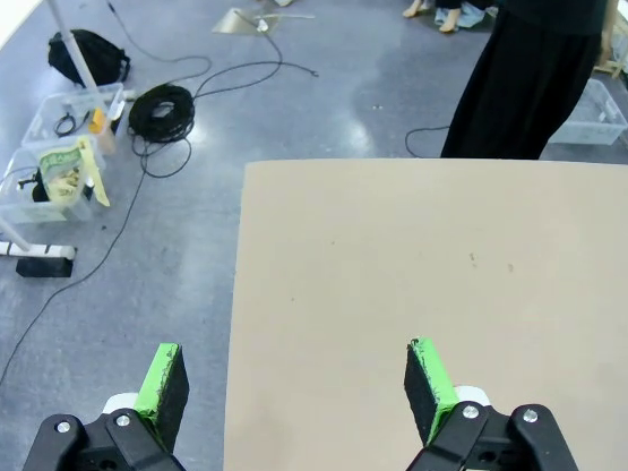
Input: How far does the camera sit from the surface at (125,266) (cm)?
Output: 162.8
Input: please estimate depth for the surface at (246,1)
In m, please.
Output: 2.537
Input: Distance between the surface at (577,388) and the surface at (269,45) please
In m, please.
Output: 2.324
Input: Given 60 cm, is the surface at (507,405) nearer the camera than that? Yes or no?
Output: Yes.
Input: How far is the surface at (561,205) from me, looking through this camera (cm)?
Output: 57.1
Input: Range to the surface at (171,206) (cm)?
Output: 174.9
